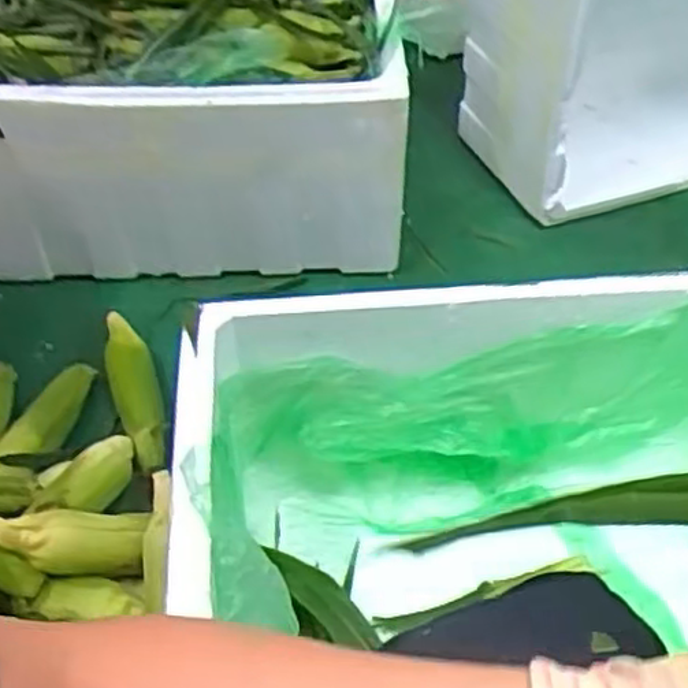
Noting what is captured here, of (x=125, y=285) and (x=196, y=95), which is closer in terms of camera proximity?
(x=196, y=95)

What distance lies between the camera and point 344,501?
0.999 m

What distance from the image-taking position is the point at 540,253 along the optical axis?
140.4 cm

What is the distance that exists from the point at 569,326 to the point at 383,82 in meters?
0.418

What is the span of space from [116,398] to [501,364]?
48.7cm

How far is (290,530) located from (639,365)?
41.2 cm

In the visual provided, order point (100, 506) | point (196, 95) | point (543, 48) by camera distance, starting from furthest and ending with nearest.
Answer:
point (543, 48) → point (196, 95) → point (100, 506)

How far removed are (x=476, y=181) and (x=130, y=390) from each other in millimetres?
680

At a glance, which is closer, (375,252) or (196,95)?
(196,95)

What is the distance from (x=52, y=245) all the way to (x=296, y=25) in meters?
0.440

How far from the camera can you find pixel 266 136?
1102 mm

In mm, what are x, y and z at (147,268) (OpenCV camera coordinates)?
(-276, -106, 1287)

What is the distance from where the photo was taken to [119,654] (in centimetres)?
34.8

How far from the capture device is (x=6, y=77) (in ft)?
3.589

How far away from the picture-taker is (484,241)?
54.88 inches

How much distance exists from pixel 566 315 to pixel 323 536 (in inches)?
14.09

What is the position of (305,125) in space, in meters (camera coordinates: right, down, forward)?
(-0.046, -0.268, 1.109)

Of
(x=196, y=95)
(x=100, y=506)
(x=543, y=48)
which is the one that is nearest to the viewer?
(x=100, y=506)

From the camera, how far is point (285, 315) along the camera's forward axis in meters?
0.847

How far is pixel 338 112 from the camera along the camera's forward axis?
3.655ft

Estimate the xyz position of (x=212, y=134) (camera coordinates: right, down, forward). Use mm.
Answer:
(-158, -254, 1105)

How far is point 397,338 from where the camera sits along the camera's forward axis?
34.40 inches

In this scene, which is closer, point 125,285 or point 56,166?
point 56,166
